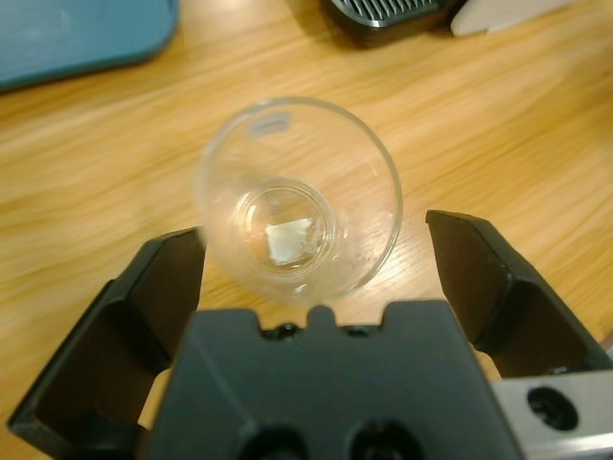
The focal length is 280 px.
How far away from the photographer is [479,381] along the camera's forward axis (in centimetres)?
4.4

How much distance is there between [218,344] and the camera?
0.052 metres

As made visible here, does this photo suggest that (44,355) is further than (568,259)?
No

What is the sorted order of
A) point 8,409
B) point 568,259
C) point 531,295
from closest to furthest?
point 531,295
point 8,409
point 568,259

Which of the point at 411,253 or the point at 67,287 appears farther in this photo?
the point at 411,253

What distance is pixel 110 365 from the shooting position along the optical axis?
2.73 inches

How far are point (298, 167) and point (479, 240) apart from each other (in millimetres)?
124

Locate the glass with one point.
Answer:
(299, 197)

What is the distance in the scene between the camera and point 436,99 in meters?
0.210

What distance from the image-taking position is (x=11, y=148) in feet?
0.484

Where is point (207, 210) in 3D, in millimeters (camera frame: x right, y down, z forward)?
(-62, -22, 167)

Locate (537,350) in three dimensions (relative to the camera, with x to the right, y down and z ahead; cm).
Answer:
(5.5, 2.5, 6.8)

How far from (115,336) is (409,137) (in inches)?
8.02

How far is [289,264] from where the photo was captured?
17.6 cm

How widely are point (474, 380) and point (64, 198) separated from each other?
0.198 m

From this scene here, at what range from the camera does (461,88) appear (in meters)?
0.216

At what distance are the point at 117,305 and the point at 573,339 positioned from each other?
10.5cm

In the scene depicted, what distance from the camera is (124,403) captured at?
7.3cm
